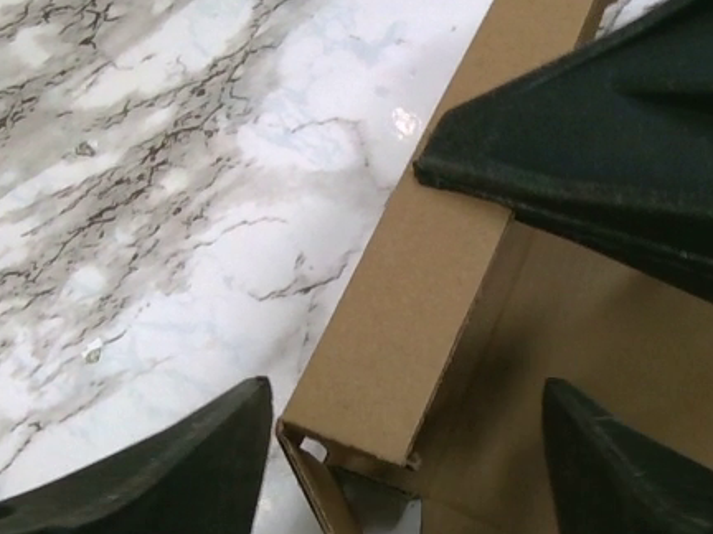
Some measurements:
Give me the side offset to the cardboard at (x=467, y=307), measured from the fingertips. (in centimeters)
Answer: 1.2cm right.
